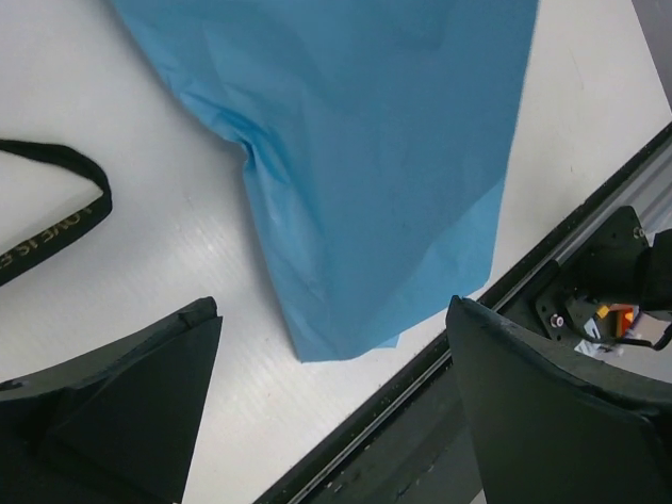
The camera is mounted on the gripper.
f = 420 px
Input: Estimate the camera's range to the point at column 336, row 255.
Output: I'd estimate 307 mm.
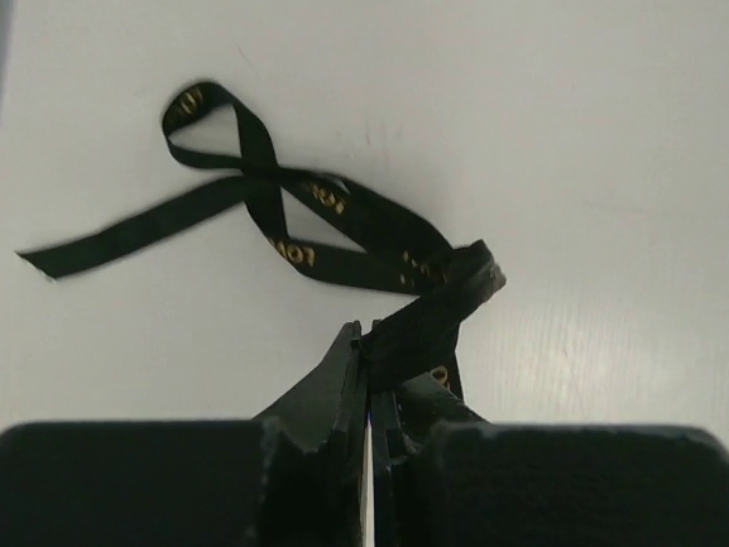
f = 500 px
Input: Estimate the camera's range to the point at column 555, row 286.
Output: I'd estimate 310 mm.
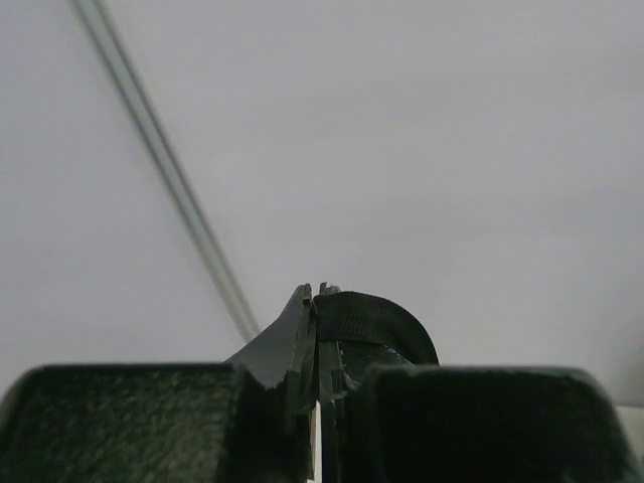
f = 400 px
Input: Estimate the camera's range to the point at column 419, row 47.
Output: I'd estimate 388 mm.
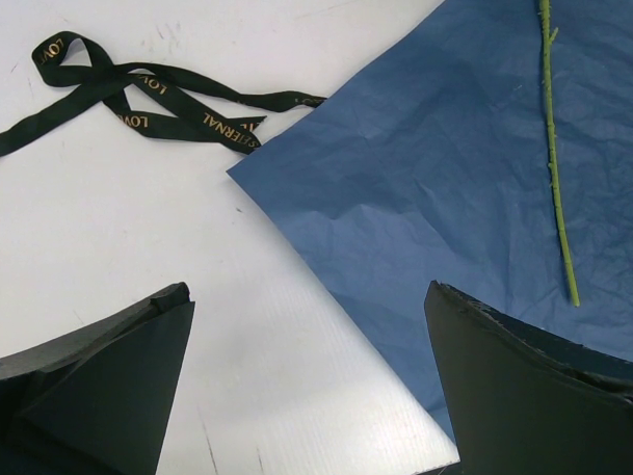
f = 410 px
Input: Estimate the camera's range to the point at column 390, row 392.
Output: I'd estimate 359 mm.
